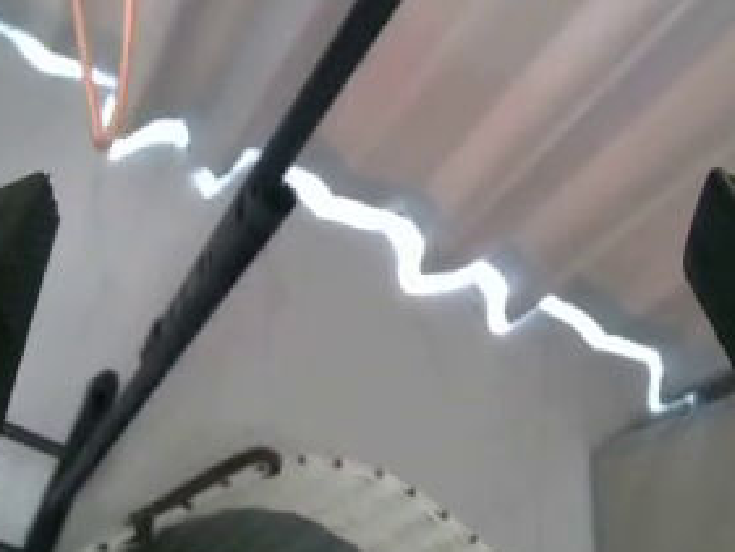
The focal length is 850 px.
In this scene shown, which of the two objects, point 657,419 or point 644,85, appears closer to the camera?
point 644,85

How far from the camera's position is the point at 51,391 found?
1.16 meters

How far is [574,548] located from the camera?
1.49 meters

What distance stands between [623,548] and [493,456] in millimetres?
258

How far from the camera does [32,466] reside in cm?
110.3

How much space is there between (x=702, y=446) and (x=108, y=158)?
1.09 meters

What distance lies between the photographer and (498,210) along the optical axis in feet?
4.94

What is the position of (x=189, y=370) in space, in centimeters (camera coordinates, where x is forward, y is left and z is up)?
(129.0, 27.3, -14.2)

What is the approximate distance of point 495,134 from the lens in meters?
1.37

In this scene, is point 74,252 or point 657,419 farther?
point 657,419

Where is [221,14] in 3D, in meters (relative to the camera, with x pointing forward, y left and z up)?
(1.260, 0.225, 0.401)

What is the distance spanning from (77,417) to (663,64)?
0.95m

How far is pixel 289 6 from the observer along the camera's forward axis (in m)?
1.20

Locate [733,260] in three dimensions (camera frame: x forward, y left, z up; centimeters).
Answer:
(18.1, -7.6, 0.4)

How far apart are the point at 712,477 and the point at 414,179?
68.2cm

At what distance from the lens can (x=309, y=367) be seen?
140.3 centimetres

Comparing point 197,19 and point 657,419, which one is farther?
point 657,419

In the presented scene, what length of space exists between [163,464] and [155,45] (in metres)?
0.64

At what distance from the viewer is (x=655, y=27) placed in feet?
3.78

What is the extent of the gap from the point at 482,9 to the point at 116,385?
0.74 meters

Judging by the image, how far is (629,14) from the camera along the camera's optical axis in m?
1.15
